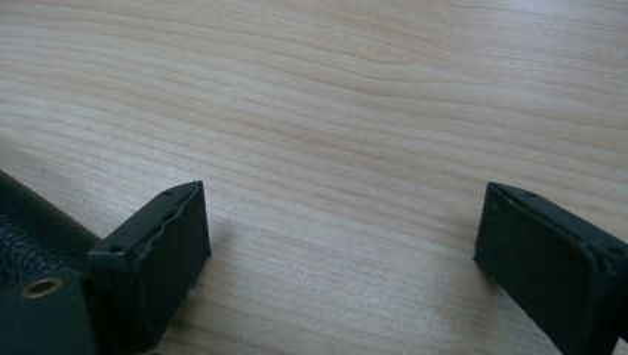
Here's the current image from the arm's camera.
Which sits further from the lens, the point at (28, 228) or the spot at pixel (557, 31)? Use a full sentence. Ranking the spot at pixel (557, 31) and the point at (28, 228) by depth, the farther comes out as the spot at pixel (557, 31).
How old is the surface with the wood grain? I can't tell its age from this photo.
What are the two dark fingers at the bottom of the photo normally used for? They are normally used to grip and hold objects.
At what distance from the camera does the spot at pixel (557, 135) appear? (in m) Use a full sentence. The estimated depth of the spot at pixel (557, 135) from the camera is 0.118 m.
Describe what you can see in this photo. A light brown surface with a wavy wood grain fills most of the view. Two dark gripper fingers reach in from the lower left and lower right, with an empty gap between them. At the left edge, part of a black object with a textured surface is visible.
